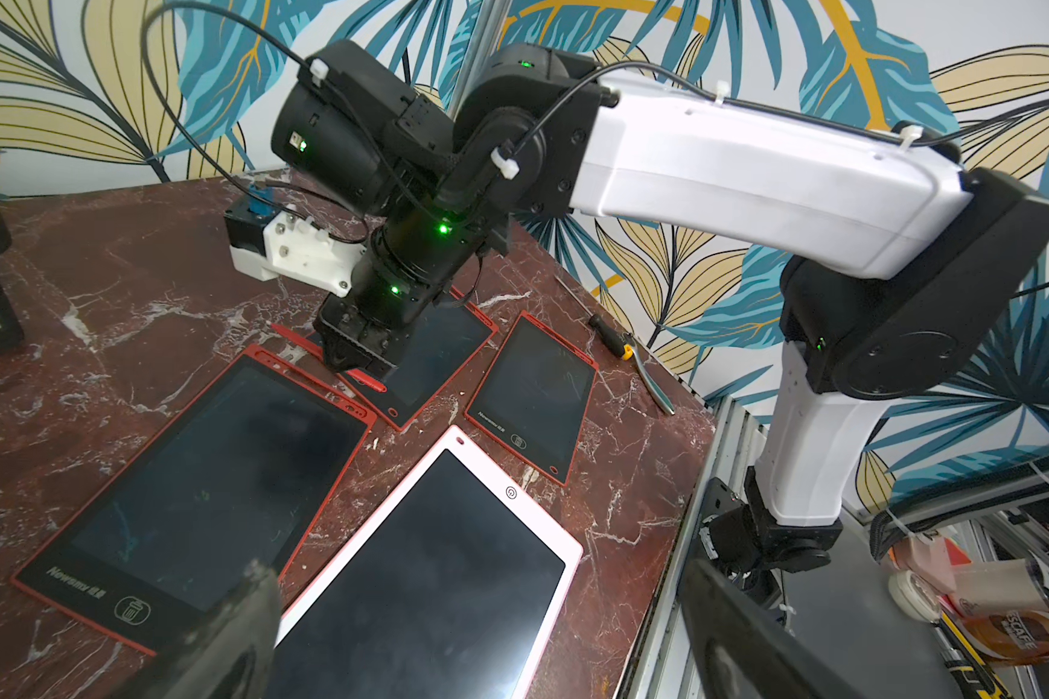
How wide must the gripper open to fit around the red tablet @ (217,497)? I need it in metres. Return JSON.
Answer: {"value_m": 0.122}
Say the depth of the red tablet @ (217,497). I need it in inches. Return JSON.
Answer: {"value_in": 12.7}
